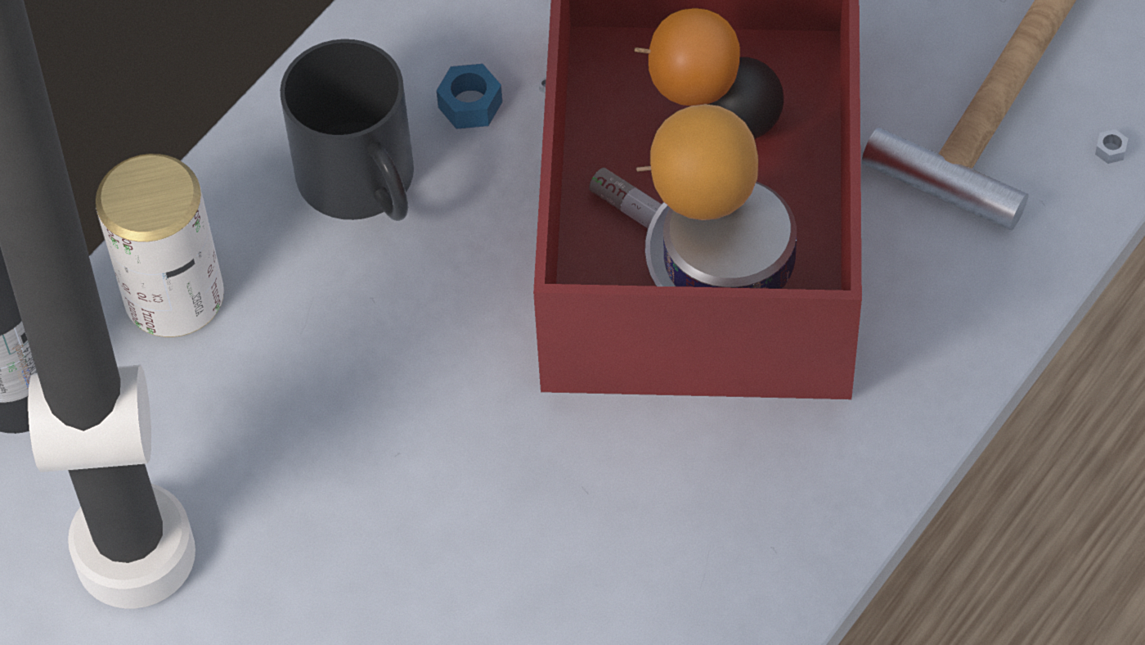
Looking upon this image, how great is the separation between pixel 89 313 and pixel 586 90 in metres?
0.524

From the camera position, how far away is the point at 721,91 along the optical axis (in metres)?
1.953

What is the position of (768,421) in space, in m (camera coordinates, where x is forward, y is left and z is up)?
(1.913, -0.125, -0.064)

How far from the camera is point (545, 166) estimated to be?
1.877 m

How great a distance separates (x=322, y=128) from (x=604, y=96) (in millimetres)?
194

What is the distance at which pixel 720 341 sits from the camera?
6.124 ft

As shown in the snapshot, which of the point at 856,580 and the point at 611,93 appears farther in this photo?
the point at 611,93

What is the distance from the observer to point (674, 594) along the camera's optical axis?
185.0cm

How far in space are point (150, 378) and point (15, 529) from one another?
0.134m

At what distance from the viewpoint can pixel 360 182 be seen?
196.8cm

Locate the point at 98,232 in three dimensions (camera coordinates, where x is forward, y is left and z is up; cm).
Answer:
(263.8, 41.8, 8.0)

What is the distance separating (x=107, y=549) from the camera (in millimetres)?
1822

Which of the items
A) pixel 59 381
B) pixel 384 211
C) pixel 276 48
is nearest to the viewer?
pixel 59 381

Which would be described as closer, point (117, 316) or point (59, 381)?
point (59, 381)

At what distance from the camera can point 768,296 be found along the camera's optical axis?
1.821 metres

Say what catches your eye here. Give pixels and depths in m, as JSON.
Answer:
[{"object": "mug", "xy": [343, 105], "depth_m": 2.025}, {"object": "nut", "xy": [1113, 139], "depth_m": 2.016}]

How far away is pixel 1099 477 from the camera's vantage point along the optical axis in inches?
107.16

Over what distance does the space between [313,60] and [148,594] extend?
0.375 m
